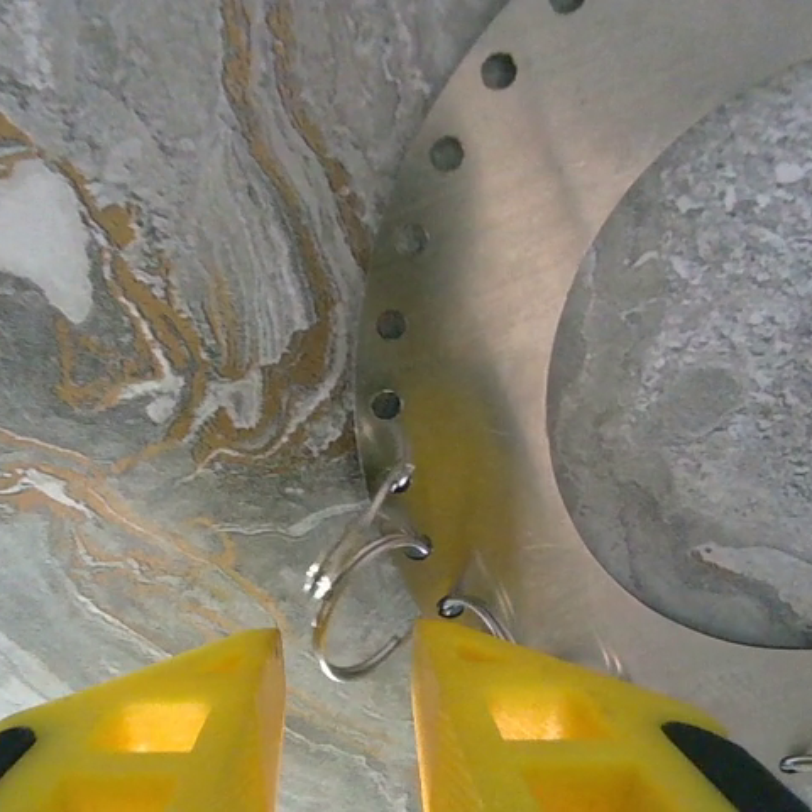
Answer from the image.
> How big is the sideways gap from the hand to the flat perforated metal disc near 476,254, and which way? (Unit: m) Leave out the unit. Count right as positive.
0.017
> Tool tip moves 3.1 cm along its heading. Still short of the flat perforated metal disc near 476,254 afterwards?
No
